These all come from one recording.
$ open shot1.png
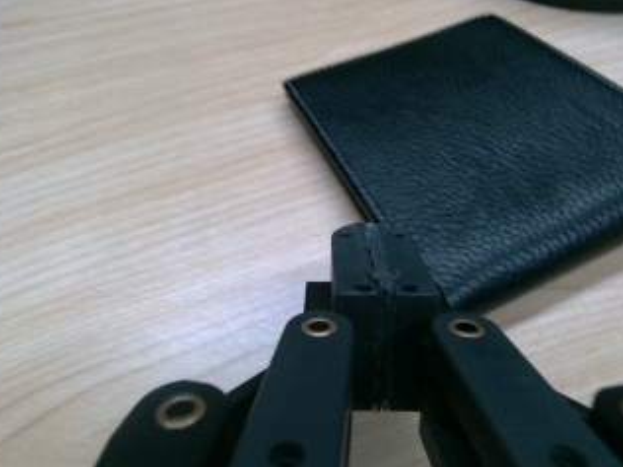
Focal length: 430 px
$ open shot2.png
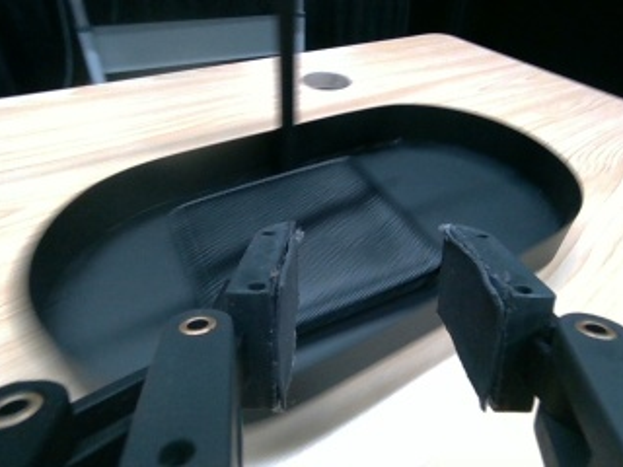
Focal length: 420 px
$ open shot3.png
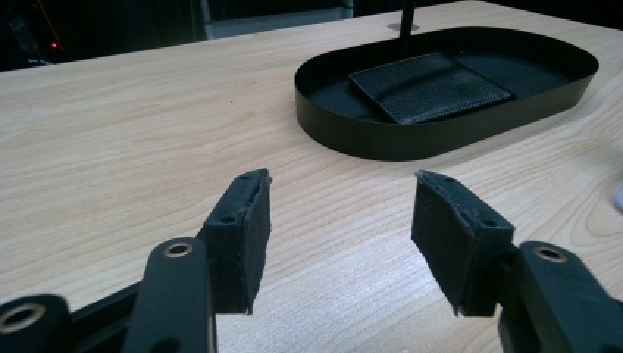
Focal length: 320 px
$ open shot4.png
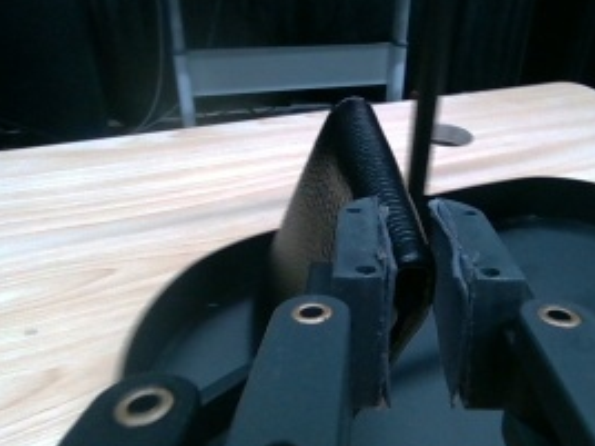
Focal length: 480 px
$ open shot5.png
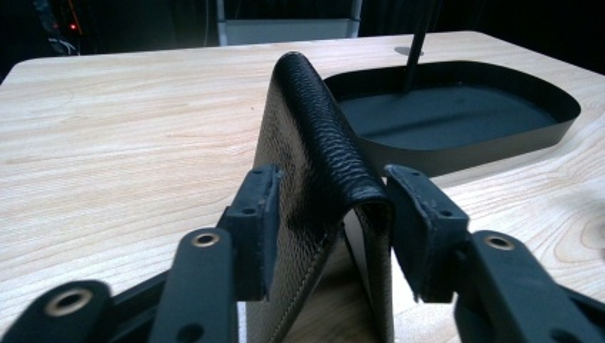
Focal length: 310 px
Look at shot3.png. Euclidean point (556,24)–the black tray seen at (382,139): 47.8cm
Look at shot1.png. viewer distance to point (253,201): 14.9cm
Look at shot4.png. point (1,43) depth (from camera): 153.5cm
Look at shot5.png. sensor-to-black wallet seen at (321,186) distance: 9.0cm
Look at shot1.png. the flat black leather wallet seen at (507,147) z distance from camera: 13.2cm
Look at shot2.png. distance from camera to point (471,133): 30.4cm
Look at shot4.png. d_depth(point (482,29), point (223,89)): 47.9cm
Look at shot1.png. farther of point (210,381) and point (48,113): point (48,113)
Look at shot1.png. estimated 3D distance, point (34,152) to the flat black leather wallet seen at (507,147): 17.6cm
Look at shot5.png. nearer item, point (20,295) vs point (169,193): point (20,295)
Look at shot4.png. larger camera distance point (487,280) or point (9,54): point (9,54)
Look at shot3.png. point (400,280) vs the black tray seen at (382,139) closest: point (400,280)
